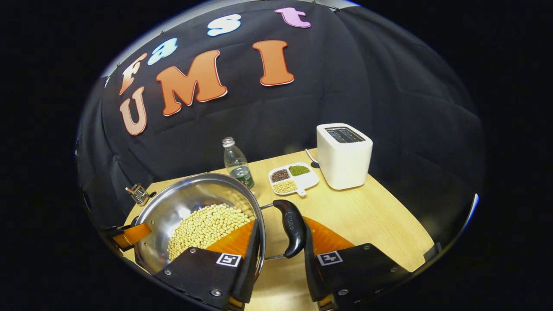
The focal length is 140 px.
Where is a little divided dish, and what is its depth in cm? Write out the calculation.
Position in the image: (292, 177)
Edge pixels: (271, 187), (316, 174)
Span in the image = sqrt((316 - 271)^2 + (187 - 174)^2) = 47 px
True span ≈ 15.9 cm
Distance from the camera = focal length * true span / span in the image = 140 * 15.9 / 47 = 47.4 cm
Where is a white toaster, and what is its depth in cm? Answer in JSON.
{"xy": [344, 146], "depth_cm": 31.2}
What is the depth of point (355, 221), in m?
0.266
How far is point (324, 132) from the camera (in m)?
0.410
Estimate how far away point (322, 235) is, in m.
0.094
